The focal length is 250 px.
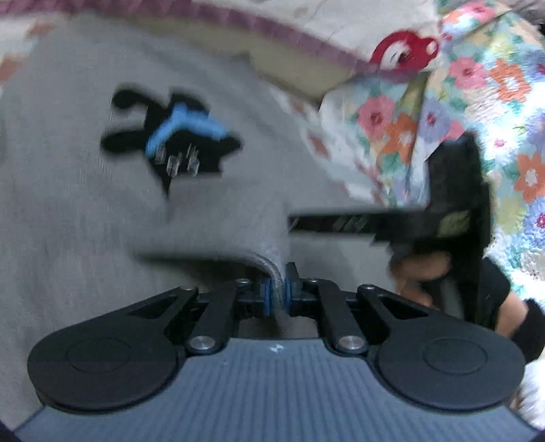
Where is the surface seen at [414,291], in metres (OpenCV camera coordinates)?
(0.116, 0.069, 0.181)

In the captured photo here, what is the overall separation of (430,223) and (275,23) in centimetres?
52.7

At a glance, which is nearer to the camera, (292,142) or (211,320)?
(211,320)

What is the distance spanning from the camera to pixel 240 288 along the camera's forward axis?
0.10 m

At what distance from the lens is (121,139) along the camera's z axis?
0.726ft

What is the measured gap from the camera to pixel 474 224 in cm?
13.9

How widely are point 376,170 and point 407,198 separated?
0.14 m

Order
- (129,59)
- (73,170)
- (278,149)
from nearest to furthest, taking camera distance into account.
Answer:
(73,170)
(129,59)
(278,149)

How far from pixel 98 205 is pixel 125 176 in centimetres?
5.0

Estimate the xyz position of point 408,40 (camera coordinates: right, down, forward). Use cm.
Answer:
(37.7, -48.1, 53.1)

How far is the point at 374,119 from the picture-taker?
29.91 inches

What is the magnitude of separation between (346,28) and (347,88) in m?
0.22

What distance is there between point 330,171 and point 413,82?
512 mm

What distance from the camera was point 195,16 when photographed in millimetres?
383

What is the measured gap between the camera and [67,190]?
148 millimetres

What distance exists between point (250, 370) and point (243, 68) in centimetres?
59.0

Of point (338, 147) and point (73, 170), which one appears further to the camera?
point (338, 147)

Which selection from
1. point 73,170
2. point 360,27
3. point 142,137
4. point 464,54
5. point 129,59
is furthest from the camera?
point 464,54

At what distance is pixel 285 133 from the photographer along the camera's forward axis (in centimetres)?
46.0

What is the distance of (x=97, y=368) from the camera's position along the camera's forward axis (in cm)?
4.1

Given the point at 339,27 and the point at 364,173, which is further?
the point at 364,173

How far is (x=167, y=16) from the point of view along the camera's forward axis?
0.36 m

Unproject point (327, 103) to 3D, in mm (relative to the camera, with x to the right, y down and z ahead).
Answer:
(158, -324, 723)
